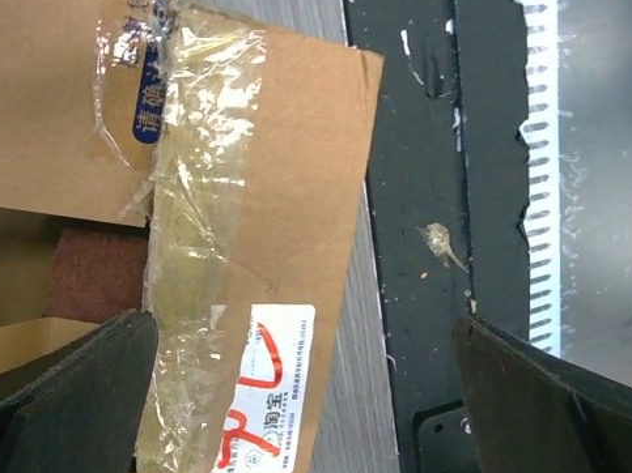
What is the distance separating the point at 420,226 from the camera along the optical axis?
30.5 centimetres

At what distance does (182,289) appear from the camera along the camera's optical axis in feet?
0.576

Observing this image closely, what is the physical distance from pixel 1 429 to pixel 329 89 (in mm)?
139

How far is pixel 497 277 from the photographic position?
326mm

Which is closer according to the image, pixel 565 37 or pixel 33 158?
pixel 33 158

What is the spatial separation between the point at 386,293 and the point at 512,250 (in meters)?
0.087

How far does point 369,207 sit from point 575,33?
0.159 m

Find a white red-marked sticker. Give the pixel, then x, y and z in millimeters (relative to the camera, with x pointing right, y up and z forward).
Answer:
[264, 393], at (-19, -60, 194)

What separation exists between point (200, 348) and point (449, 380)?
210 mm

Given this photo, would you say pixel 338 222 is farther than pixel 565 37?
No

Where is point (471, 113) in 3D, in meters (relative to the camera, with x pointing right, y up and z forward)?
(0.089, 0.070, 0.296)

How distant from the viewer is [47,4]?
15.3 centimetres

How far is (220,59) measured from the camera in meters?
0.164

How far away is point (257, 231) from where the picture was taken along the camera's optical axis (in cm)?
18.0

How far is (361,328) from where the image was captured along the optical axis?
310mm

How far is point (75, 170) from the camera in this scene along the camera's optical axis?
165 millimetres

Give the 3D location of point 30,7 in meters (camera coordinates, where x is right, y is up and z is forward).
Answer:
(-0.083, 0.067, 0.151)

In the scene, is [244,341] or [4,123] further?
[244,341]
